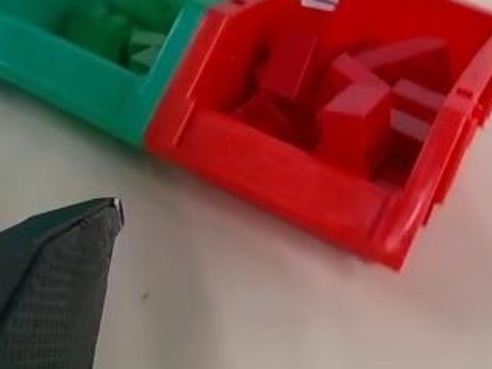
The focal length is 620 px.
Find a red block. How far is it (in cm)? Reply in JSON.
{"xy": [352, 119], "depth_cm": 25.8}
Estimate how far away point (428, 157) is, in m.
0.243
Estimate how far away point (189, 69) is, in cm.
26.5
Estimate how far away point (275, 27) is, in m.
0.314
